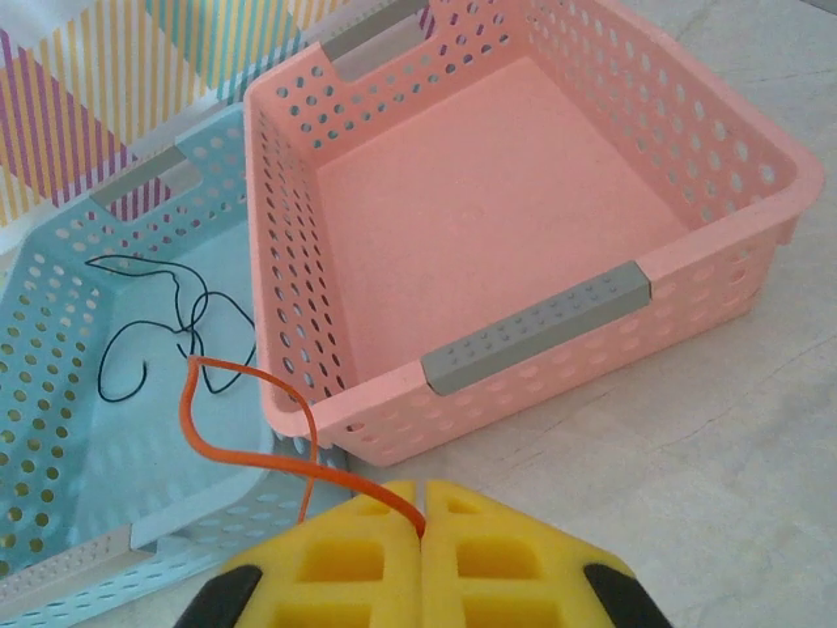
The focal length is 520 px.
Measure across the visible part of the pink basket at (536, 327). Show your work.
Physical span ~ 21.0 cm
Edge pixels: (255, 297), (731, 92)
Span in the image = sqrt((731 - 255)**2 + (297 - 92)**2) = 518 px
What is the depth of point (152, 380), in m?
0.36
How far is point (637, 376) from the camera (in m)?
0.23
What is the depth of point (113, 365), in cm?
39.3
